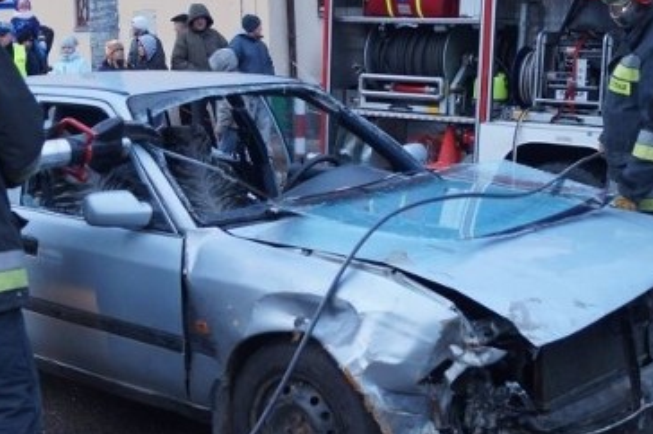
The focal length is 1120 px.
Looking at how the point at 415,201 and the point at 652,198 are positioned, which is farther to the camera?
the point at 652,198

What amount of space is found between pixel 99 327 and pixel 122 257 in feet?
1.05

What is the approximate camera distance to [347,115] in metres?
5.25

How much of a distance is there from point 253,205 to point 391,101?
14.0 feet

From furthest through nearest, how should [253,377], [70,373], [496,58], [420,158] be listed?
[496,58], [420,158], [70,373], [253,377]

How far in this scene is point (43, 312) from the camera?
14.8ft

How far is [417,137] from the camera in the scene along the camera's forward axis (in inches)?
336

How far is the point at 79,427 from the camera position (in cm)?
474

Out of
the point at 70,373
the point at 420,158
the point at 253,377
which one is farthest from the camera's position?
the point at 420,158

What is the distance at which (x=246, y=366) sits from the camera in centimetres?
383

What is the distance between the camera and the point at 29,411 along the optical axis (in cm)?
338

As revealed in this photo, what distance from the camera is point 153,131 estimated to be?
432 centimetres

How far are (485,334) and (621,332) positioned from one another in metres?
0.66

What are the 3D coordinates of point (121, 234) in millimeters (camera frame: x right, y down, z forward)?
(-777, 64, 4213)

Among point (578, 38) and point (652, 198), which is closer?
point (652, 198)

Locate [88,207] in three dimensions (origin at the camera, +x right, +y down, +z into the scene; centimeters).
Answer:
(-85, -4, 397)

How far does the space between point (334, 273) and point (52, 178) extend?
157cm

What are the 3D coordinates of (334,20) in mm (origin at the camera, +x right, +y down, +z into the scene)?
(60, -1509, 8646)

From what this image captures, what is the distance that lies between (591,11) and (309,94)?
3.38m

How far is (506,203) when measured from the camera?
4.54 m

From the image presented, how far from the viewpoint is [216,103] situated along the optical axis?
15.9ft

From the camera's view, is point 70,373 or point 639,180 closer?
point 70,373

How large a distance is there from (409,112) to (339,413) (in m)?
5.05
